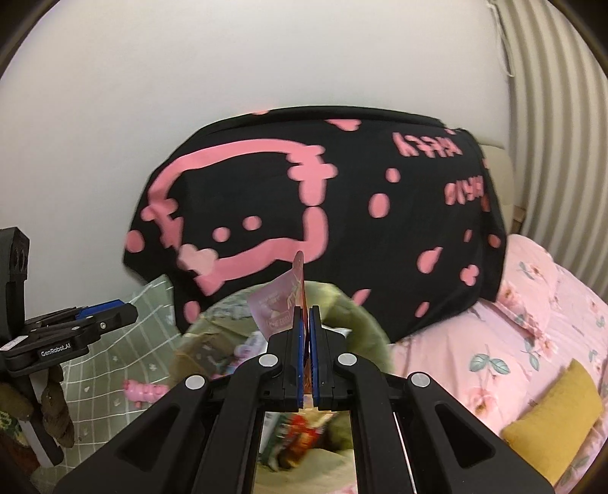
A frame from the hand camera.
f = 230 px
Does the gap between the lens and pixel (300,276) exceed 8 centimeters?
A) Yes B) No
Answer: A) Yes
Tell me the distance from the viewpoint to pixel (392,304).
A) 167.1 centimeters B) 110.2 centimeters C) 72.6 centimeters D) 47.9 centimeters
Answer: D) 47.9 centimeters
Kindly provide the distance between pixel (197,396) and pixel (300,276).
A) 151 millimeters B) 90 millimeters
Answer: B) 90 millimeters
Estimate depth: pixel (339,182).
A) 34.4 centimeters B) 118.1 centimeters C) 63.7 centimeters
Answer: A) 34.4 centimeters
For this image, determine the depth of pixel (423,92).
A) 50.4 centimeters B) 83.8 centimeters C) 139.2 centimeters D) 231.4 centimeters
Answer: A) 50.4 centimeters
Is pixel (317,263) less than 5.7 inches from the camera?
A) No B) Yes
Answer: A) No
